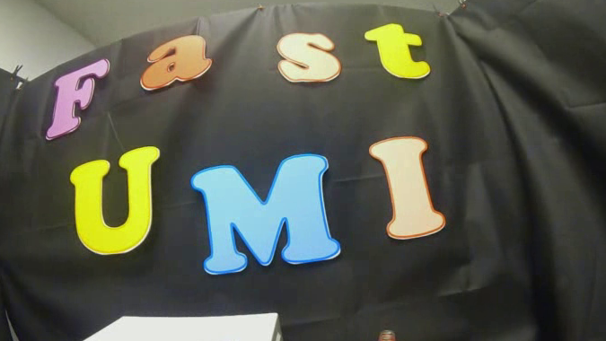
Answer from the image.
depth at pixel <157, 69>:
759 mm
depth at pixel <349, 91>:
765 mm
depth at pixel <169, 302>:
582 mm
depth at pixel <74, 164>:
663 mm
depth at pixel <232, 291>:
604 mm
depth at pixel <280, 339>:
483 mm
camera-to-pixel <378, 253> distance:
645 mm
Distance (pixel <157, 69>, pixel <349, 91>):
576 mm
